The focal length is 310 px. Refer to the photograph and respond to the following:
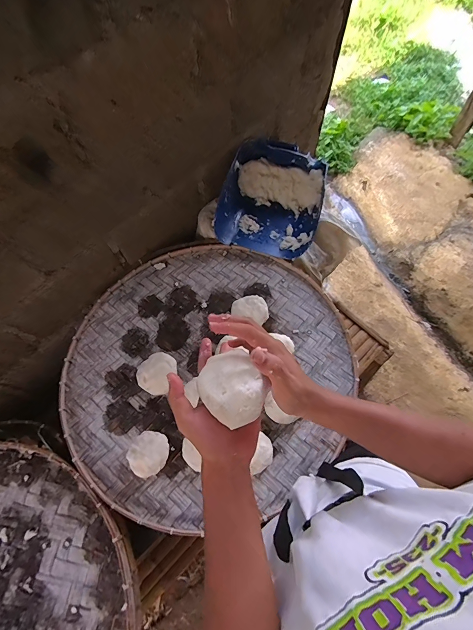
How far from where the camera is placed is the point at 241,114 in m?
0.854

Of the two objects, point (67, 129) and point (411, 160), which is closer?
point (67, 129)

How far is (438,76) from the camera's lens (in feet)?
6.875

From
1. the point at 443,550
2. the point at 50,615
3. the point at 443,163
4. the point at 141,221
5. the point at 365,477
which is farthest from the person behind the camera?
the point at 443,163

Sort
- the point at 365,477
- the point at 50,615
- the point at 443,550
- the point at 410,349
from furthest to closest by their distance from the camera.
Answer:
the point at 410,349, the point at 50,615, the point at 365,477, the point at 443,550

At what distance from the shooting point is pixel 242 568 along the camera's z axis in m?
0.329

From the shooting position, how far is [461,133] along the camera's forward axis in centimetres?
169.3

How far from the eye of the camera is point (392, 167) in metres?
1.798

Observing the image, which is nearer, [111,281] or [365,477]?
[365,477]

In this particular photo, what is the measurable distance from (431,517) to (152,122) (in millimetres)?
788

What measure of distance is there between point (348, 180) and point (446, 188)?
1.672ft

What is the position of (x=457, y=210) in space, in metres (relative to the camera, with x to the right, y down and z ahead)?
(1.175, -0.555, 1.664)

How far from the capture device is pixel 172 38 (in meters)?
0.588

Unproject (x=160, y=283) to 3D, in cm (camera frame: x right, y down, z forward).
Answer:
(-22.0, -9.0, 90.7)

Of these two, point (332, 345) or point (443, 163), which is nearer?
point (332, 345)

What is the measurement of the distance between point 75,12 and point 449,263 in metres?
1.670

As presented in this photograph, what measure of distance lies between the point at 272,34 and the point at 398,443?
91.6cm

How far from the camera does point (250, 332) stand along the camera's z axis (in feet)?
1.267

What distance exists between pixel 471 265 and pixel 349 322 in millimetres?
928

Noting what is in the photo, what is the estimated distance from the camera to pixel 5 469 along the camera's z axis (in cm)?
71.3

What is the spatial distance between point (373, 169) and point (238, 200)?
1.232 metres

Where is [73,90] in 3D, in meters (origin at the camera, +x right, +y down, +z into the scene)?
(-0.275, -0.379, 0.529)

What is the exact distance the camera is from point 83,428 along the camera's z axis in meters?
0.731
